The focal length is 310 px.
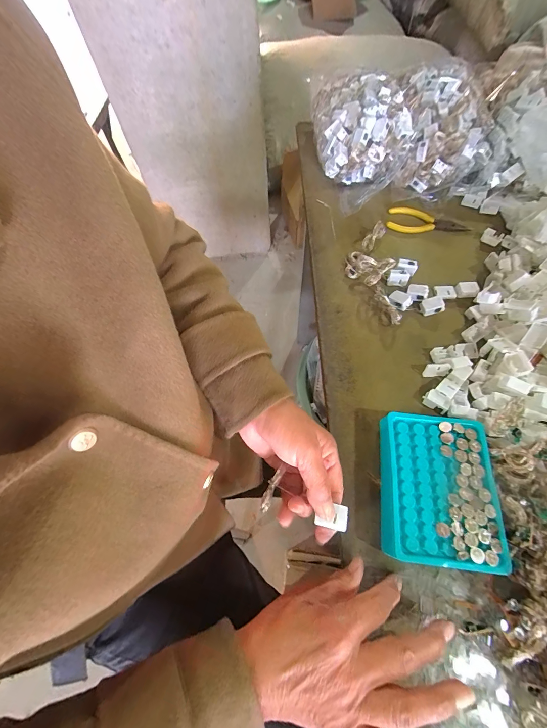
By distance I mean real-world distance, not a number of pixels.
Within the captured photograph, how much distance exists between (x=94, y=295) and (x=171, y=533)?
16.9 centimetres

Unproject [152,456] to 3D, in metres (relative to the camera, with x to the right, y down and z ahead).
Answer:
(-0.084, 0.065, 0.213)

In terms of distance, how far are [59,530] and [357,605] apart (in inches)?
8.55

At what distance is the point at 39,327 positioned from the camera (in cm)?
16.8

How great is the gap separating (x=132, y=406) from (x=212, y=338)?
0.309 ft

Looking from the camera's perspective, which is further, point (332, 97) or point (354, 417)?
point (332, 97)

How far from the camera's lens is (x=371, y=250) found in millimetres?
452

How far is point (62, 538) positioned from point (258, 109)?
108.4cm

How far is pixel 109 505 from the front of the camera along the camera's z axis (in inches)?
7.53

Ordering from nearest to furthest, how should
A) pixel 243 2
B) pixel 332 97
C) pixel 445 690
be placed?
1. pixel 445 690
2. pixel 332 97
3. pixel 243 2

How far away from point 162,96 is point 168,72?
61 mm

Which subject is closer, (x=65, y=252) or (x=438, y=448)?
(x=65, y=252)

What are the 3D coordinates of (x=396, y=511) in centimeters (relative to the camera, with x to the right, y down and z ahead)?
(11.2, 13.5, 28.0)

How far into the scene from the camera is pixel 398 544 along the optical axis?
0.882 feet

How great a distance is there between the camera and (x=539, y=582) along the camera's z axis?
0.25 metres

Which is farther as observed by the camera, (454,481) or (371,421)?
(371,421)

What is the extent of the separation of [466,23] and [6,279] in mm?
2030

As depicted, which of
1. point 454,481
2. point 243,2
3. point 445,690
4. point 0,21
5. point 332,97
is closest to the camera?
point 0,21

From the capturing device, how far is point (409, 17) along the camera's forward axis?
1.60 m

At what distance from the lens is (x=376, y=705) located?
206 millimetres

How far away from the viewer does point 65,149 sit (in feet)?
0.51

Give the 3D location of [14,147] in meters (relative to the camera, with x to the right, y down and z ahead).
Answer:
(-0.121, -0.102, 0.144)

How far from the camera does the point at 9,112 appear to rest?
0.457 ft
